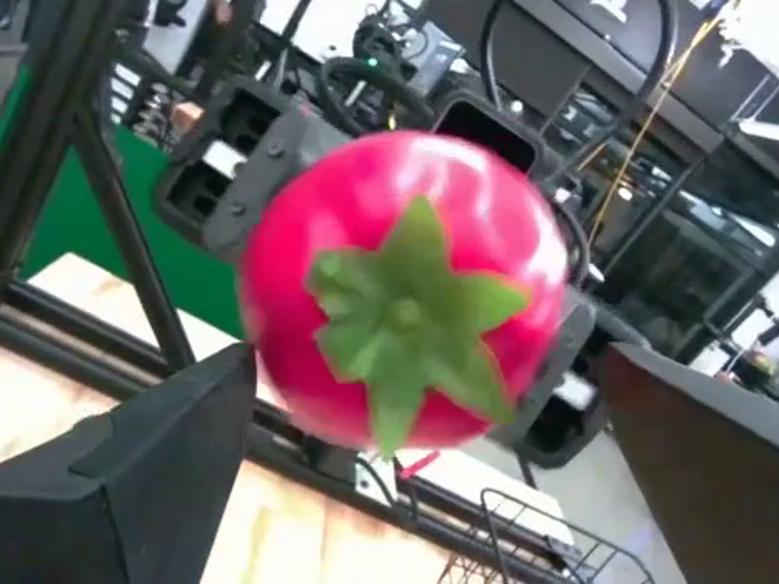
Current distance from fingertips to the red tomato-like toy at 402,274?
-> 25 millimetres
